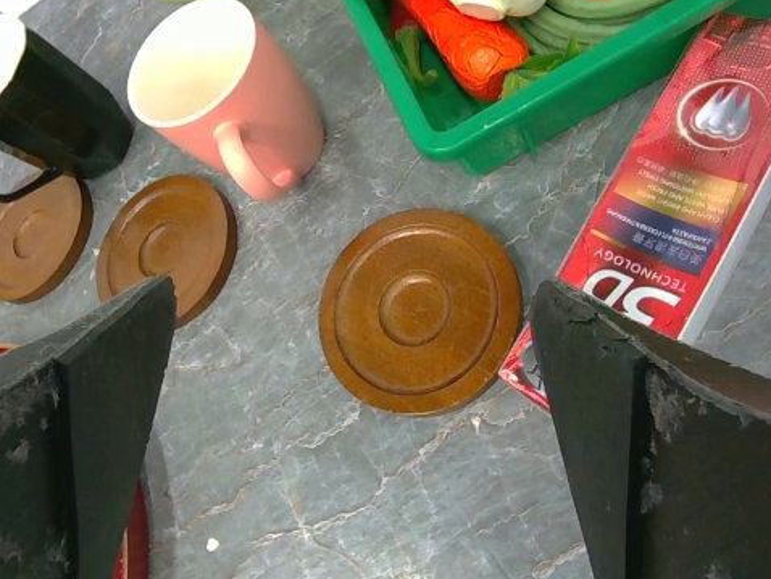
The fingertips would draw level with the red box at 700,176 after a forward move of 4 inches.
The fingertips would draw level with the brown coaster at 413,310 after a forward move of 4 inches.
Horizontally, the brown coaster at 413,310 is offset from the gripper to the right.
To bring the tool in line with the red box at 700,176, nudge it right.
